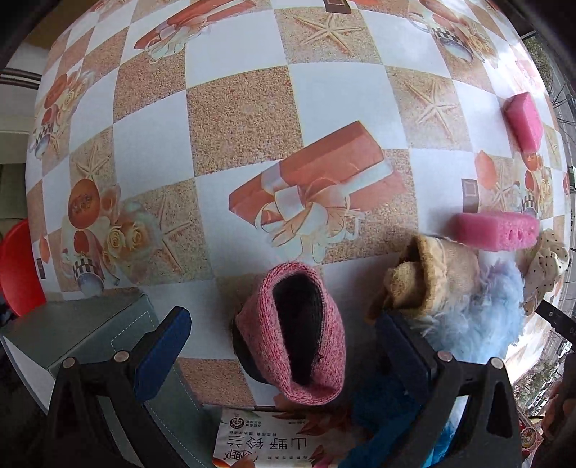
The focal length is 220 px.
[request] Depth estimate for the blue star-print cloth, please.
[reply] no blue star-print cloth in this image
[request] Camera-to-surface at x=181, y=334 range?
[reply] 0.096 m
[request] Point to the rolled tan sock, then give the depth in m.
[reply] x=428, y=277, 0.091 m
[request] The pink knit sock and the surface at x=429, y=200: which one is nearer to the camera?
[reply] the pink knit sock
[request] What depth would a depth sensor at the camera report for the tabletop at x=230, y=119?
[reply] 0.111 m
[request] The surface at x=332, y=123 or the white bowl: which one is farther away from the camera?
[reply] white bowl not visible
